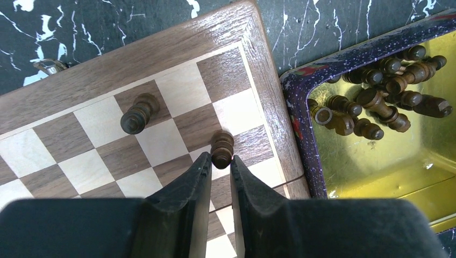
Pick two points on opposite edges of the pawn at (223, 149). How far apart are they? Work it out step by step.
True size ~ 1.5 cm
Edges: (211, 149), (233, 149)
Apparent size = 233 - 211 = 22 px
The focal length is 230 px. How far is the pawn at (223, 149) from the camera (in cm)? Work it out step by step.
Depth = focal length * true size / apparent size = 230 * 1.5 / 22 = 15.7 cm
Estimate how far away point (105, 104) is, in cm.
16.0
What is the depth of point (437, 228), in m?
0.20
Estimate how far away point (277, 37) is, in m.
0.18
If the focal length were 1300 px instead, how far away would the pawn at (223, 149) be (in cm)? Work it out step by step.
Depth = focal length * true size / apparent size = 1300 * 1.5 / 22 = 88.6 cm
